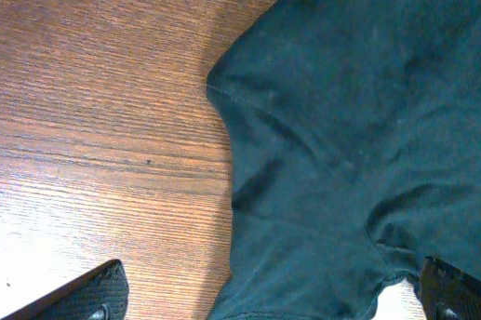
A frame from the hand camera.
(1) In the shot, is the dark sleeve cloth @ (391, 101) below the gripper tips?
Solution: No.
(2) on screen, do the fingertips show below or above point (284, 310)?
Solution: The fingertips appear above point (284, 310) in the image.
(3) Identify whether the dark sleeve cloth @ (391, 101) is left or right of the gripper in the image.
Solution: Right for the dark sleeve cloth.
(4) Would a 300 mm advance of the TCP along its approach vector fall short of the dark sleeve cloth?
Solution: No.
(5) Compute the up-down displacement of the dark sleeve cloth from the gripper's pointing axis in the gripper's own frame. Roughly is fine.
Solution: Just 27 mm up.
